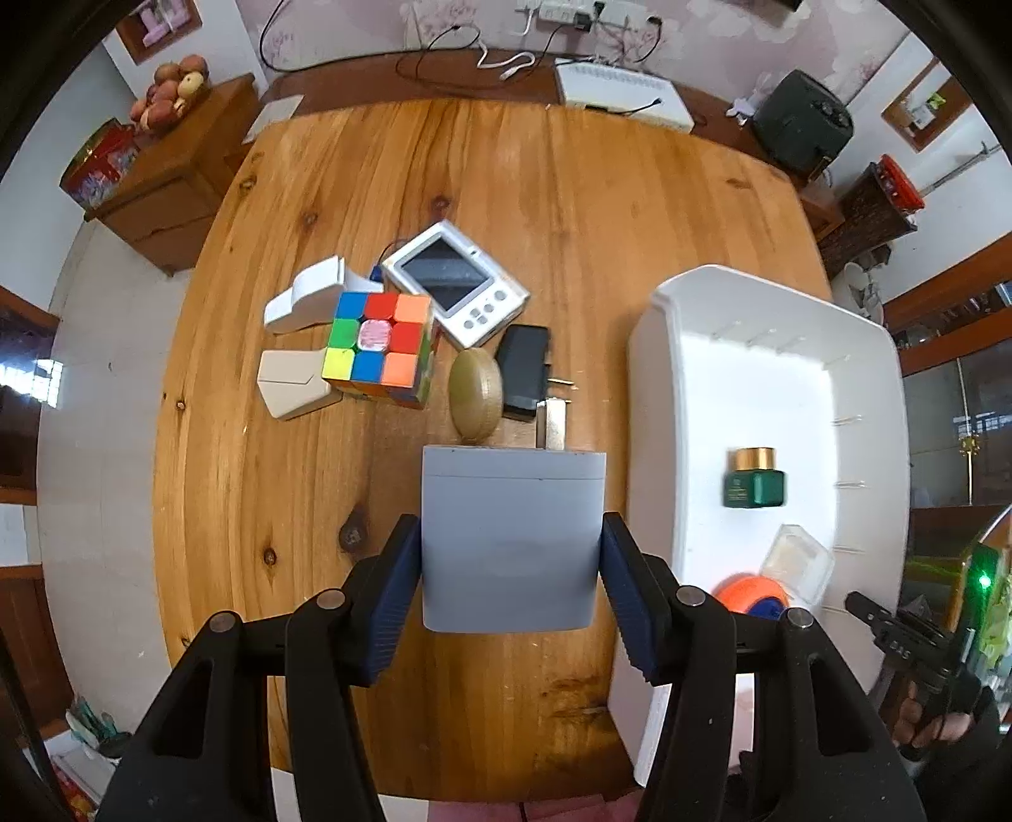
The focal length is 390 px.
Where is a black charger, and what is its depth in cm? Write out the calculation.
Pixel: (524, 370)
Edges: (521, 420), (523, 324)
Size in the image = √((523 - 521)² + (420 - 324)²) = 96 px
True size ≈ 6.1 cm
Distance from the camera = focal length × true size / size in the image = 390 × 6.1 / 96 = 24.8 cm
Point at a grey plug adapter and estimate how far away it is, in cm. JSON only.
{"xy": [511, 538], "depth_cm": 10.0}
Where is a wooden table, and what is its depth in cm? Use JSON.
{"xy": [569, 209], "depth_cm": 28.5}
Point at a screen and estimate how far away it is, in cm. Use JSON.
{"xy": [458, 284], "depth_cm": 23.9}
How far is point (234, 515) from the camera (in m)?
0.23
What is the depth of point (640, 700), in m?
0.17
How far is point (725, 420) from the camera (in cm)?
26.3
